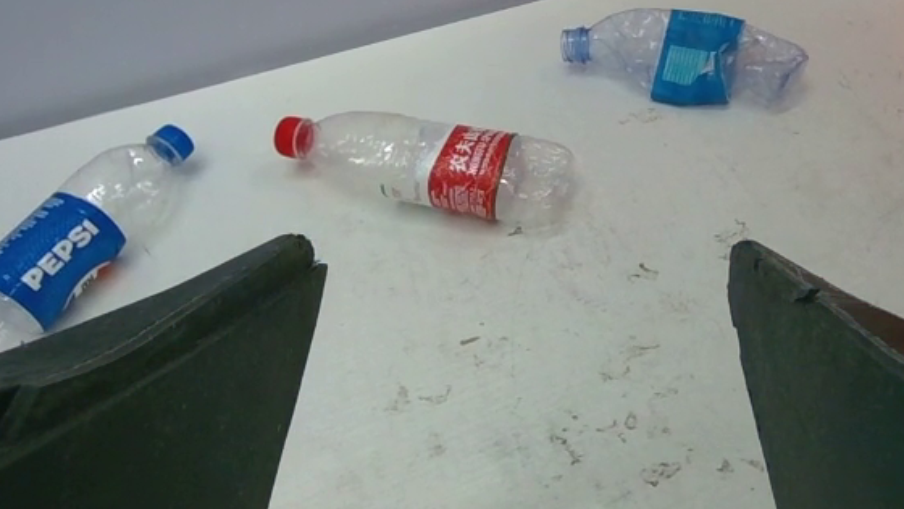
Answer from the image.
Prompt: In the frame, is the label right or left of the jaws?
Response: left

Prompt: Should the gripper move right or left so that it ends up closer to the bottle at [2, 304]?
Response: left

